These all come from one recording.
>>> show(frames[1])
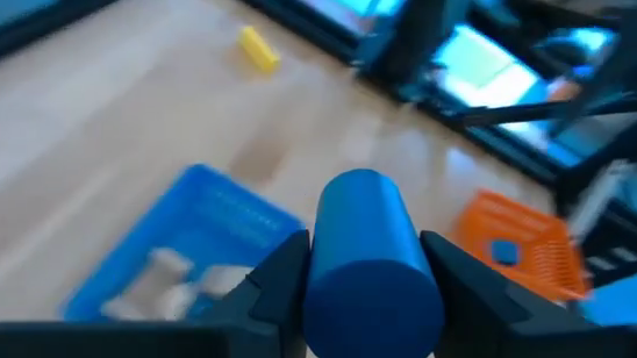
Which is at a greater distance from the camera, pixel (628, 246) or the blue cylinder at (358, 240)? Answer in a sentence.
My answer is pixel (628, 246).
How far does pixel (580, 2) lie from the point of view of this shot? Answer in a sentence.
It's 217 millimetres away.
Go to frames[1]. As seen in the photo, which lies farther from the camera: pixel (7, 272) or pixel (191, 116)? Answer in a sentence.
Pixel (191, 116) is further away.
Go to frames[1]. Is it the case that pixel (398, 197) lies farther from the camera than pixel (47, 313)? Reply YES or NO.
NO.
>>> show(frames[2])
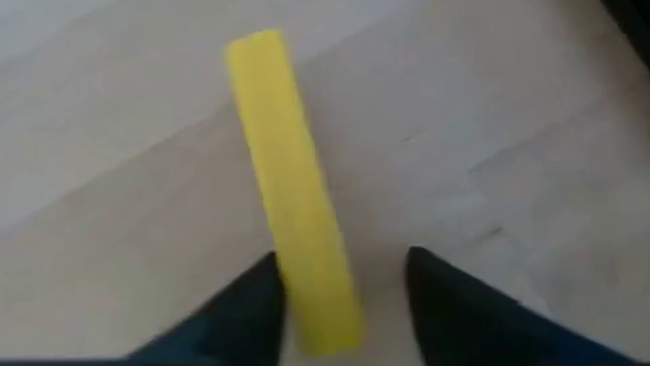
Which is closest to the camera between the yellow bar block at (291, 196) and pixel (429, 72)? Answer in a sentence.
I'd say the yellow bar block at (291, 196).
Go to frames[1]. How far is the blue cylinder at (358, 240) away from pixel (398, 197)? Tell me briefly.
About 33 millimetres apart.
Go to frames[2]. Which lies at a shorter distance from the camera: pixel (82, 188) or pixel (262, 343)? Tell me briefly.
Pixel (262, 343), by the look of it.
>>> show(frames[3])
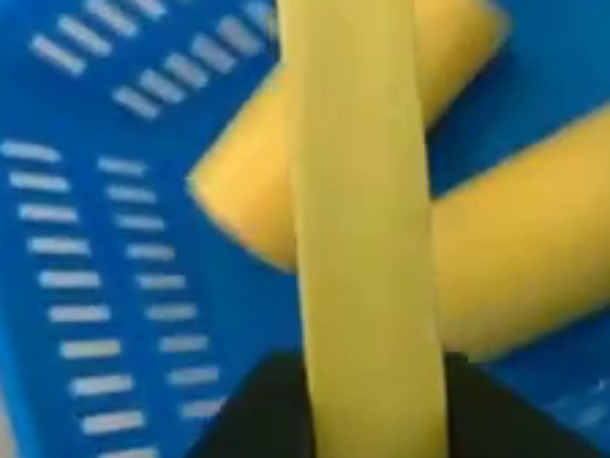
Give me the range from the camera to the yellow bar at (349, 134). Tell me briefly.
Estimated at 90 millimetres.
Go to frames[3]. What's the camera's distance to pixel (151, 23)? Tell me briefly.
About 172 millimetres from the camera.
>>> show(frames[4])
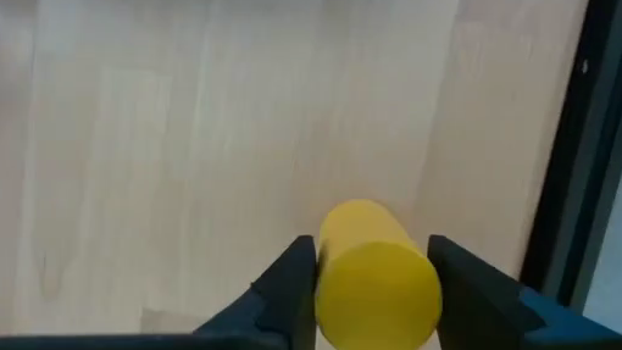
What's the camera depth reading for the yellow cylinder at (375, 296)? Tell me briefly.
84 millimetres or so.
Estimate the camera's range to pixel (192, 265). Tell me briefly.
Maybe 170 millimetres.
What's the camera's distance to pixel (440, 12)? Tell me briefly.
Close to 164 millimetres.
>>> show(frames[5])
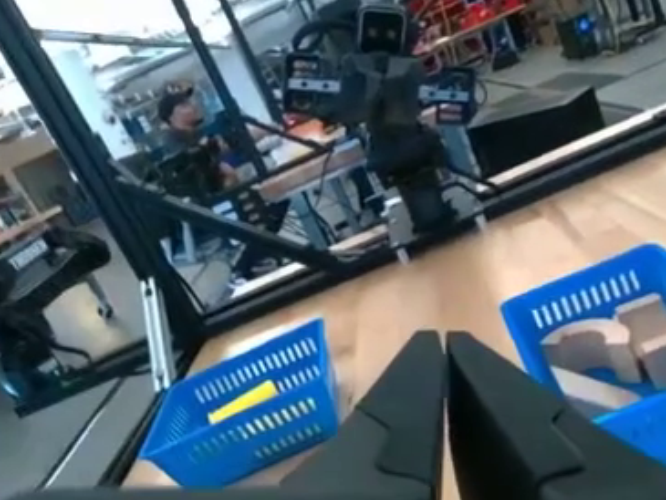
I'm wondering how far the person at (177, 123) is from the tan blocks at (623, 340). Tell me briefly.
Roughly 3514 millimetres.
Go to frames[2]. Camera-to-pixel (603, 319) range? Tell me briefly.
Estimated at 101 millimetres.
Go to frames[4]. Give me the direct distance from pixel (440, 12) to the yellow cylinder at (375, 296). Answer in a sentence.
I'd say 130 millimetres.
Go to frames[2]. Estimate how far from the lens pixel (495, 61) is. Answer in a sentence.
I'd say 110 millimetres.
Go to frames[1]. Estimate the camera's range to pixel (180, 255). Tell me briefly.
353 millimetres or so.
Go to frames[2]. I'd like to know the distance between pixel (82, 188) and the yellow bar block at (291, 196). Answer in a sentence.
The distance is about 55 millimetres.
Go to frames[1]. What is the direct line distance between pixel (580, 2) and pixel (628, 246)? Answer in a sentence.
They're about 619 millimetres apart.
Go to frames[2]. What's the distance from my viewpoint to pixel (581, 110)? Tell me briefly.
About 107 millimetres.
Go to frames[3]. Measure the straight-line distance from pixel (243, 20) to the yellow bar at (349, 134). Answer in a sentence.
It comes to 94 millimetres.
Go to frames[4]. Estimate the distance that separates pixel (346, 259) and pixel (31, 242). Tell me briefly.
Close to 146 millimetres.
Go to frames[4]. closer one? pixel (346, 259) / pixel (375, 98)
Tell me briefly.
pixel (346, 259)
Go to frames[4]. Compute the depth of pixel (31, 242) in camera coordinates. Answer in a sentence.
Its depth is about 165 millimetres.
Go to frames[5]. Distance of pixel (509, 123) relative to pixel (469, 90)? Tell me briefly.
2161 millimetres
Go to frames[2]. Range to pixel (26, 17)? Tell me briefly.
Looks like 107 millimetres.
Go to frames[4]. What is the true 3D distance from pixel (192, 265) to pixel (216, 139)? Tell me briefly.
About 54 millimetres.
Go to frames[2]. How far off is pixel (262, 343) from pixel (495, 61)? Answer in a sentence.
They're about 90 millimetres apart.
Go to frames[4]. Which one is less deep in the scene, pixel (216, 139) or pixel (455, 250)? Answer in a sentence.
Pixel (455, 250) is closest.
